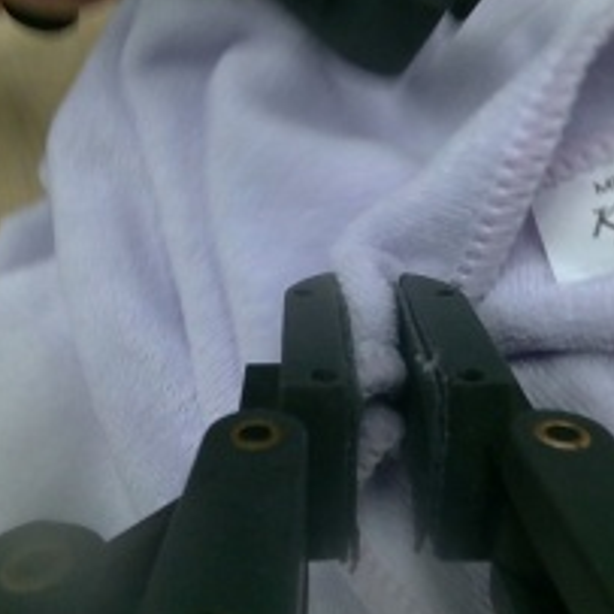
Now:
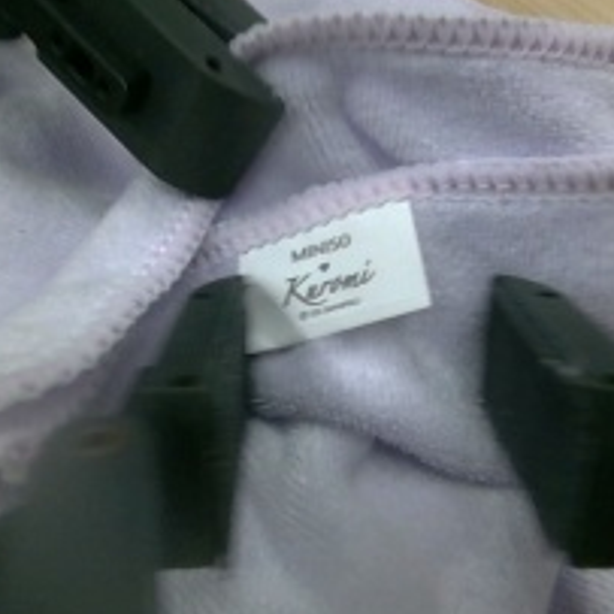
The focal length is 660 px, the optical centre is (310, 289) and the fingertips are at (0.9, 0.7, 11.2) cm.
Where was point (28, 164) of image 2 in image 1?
[279, 103]
